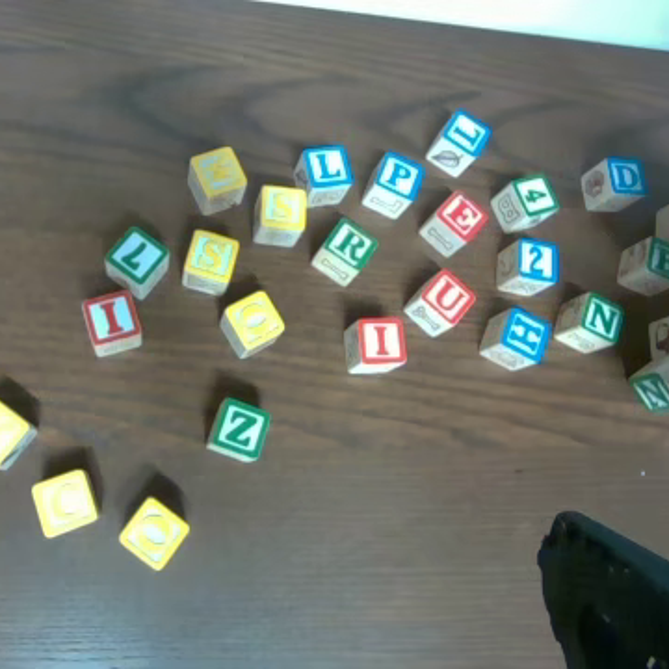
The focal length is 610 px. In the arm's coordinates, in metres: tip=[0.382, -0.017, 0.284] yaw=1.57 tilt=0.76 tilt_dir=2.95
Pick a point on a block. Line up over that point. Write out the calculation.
Block: pixel (155, 532)
Spot straight below the gripper: (164, 523)
Offset right in the picture ≈ -0.005 m
Offset up in the picture ≈ -0.005 m
Picture right, in the arm's axes = (cos(yaw), sin(yaw)) = (cos(1.57), sin(1.57)) = (0.001, 1.000)
Picture up, in the arm's axes = (-sin(yaw), cos(yaw)) = (-1.000, 0.001)
Move = offset right * picture right + offset up * picture up = -0.005 * (0.001, 1.000) + (-0.005) * (-1.000, 0.001) = (0.005, -0.005) m
New position = tip + move = (0.382, -0.017) + (0.005, -0.005) = (0.387, -0.022) m
Distance to move = sqrt(0.005^2 + (-0.005)^2) = 0.007 m
Lined up before moving (within 0.02 m)? 0.007 < 0.02, so yes
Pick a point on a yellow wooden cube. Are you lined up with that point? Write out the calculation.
Yellow wooden cube: pixel (64, 500)
Spot straight below the gripper: (164, 523)
Offset right in the picture ≈ -0.056 m
Offset up in the picture ≈ 0.011 m
Picture right, in the arm's axes = (cos(yaw), sin(yaw)) = (cos(1.57), sin(1.57)) = (0.001, 1.000)
Picture up, in the arm's axes = (-sin(yaw), cos(yaw)) = (-1.000, 0.001)
Move = offset right * picture right + offset up * picture up = -0.056 * (0.001, 1.000) + 0.011 * (-1.000, 0.001) = (-0.011, -0.056) m
New position = tip + move = (0.382, -0.017) + (-0.011, -0.056) = (0.371, -0.073) m
Distance to move = sqrt((-0.011)^2 + (-0.056)^2) = 0.057 m
Lined up (within 0.02 m)? 0.057 >= 0.02, so no
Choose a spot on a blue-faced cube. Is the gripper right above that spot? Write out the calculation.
Blue-faced cube: pixel (324, 177)
Spot straight below the gripper: (164, 523)
Offset right in the picture ≈ 0.098 m
Offset up in the picture ≈ 0.226 m
Picture right, in the arm's axes = (cos(yaw), sin(yaw)) = (cos(1.57), sin(1.57)) = (0.001, 1.000)
Picture up, in the arm's axes = (-sin(yaw), cos(yaw)) = (-1.000, 0.001)
Move = offset right * picture right + offset up * picture up = 0.098 * (0.001, 1.000) + 0.226 * (-1.000, 0.001) = (-0.226, 0.098) m
New position = tip + move = (0.382, -0.017) + (-0.226, 0.098) = (0.156, 0.081) m
Distance to move = sqrt((-0.226)^2 + 0.098^2) = 0.246 m
Lined up (within 0.02 m)? 0.246 >= 0.02, so no
